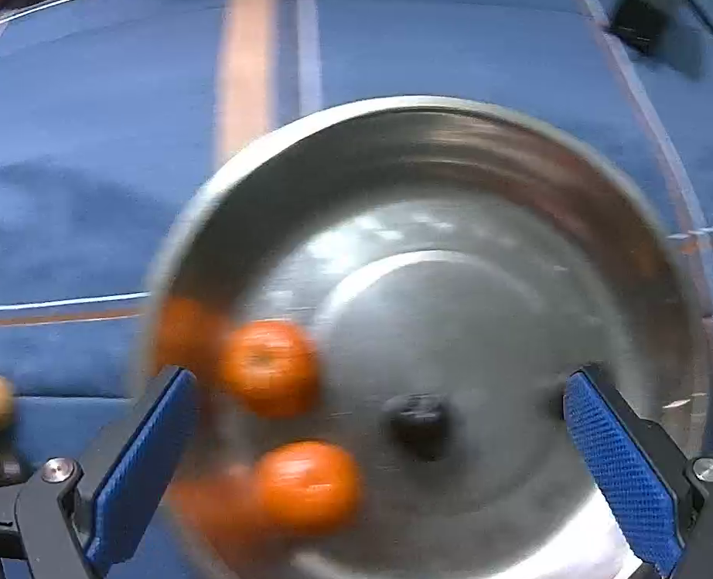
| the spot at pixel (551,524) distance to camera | 18 centimeters |
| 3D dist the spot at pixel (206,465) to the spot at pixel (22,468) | 9 centimeters |
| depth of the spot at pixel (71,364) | 19 centimeters |
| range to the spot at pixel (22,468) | 16 centimeters |
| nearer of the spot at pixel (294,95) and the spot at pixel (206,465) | the spot at pixel (206,465) |
